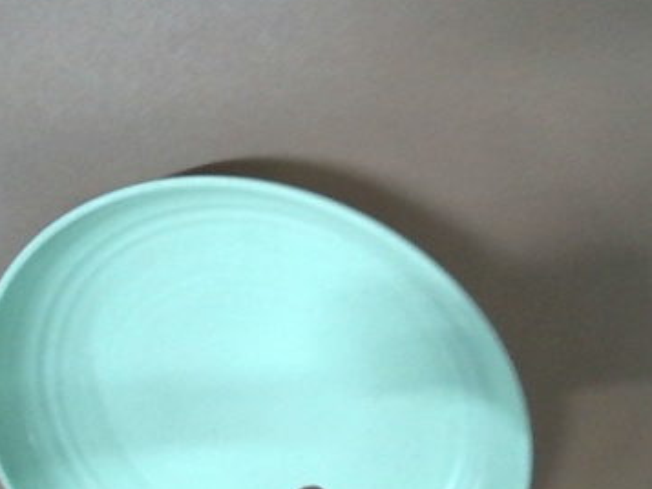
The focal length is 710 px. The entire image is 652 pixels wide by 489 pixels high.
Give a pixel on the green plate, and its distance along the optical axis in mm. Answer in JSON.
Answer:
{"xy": [232, 364], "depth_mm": 257}

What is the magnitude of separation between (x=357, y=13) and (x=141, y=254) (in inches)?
4.19

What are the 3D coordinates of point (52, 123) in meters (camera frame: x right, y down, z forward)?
(-0.093, -0.041, 0.241)

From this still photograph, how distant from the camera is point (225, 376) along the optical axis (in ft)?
0.850

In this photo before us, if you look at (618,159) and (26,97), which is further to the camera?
(26,97)

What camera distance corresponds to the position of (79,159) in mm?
244

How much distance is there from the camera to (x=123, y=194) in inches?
8.46

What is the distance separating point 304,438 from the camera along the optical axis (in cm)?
26.3

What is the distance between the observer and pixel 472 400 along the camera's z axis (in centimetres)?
24.0

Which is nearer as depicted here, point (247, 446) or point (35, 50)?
point (35, 50)

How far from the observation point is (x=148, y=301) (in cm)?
25.4

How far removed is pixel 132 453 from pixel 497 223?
0.556ft

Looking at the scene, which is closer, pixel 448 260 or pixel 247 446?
pixel 448 260

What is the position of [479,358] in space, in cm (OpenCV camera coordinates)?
(4.9, 3.7, 22.6)

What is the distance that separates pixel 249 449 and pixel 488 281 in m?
0.112

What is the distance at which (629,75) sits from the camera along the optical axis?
210 millimetres

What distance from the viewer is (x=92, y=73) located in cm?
23.4

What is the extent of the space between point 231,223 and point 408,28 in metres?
0.082
